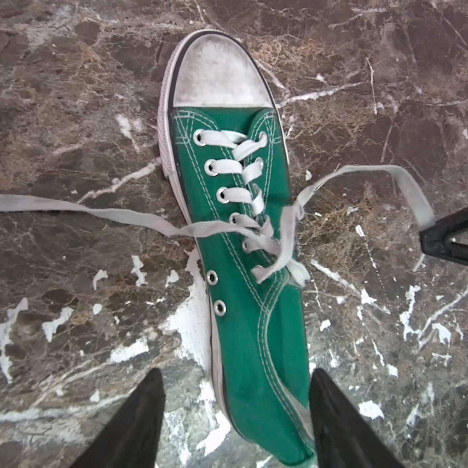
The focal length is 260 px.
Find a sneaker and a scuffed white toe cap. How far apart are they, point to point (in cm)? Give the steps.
Sneaker: at (222, 150), depth ≈ 16.4 cm
Scuffed white toe cap: at (220, 80), depth ≈ 16.8 cm
Difference in the image plane ≈ 4.3 cm
Depth difference = 16.8 - 16.4 = 0.4 cm
Distance = sqrt(difference in the image plane^2 + depth difference^2) = sqrt(4.3^2 + 0.4^2) = 4.3 cm
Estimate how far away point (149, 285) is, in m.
0.183
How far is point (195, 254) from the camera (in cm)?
19.4
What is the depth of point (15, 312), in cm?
15.9
